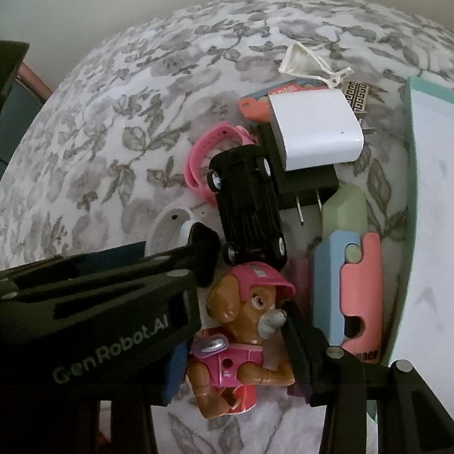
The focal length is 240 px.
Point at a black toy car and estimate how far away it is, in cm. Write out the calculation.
Location: (239, 176)
Endpoints: (220, 215), (277, 204)
Size in the image = sqrt((277 - 220)^2 + (215 - 204)^2) = 58 px
Actual size: about 3.3 cm
Distance from the camera = focal length * actual size / size in the image = 240 * 3.3 / 58 = 13.7 cm
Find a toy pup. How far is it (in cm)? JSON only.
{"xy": [226, 359], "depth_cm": 9.9}
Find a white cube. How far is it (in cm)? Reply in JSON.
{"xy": [317, 128], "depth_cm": 10.0}
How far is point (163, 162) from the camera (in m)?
0.20
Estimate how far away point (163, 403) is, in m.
0.06
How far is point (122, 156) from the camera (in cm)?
21.7
